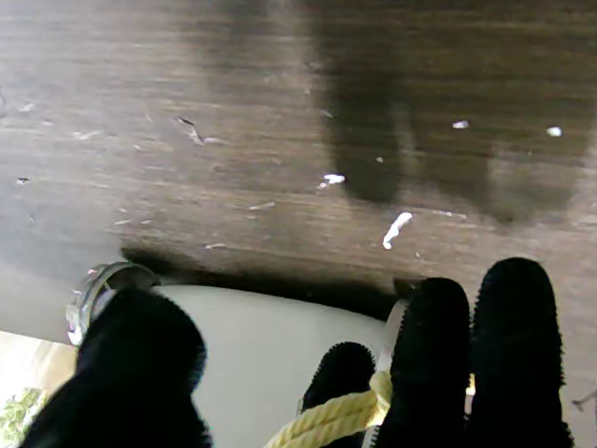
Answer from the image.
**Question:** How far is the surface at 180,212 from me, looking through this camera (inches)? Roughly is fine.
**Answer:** 9 inches.

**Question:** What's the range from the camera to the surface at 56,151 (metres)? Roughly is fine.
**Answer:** 0.22 metres.

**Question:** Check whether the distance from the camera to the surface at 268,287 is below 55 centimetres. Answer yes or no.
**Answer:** Yes.

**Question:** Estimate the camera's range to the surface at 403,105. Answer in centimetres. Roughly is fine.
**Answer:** 14 centimetres.

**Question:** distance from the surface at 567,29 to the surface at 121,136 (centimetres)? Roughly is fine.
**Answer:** 15 centimetres.

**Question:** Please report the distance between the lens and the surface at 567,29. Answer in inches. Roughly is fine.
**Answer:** 4 inches.

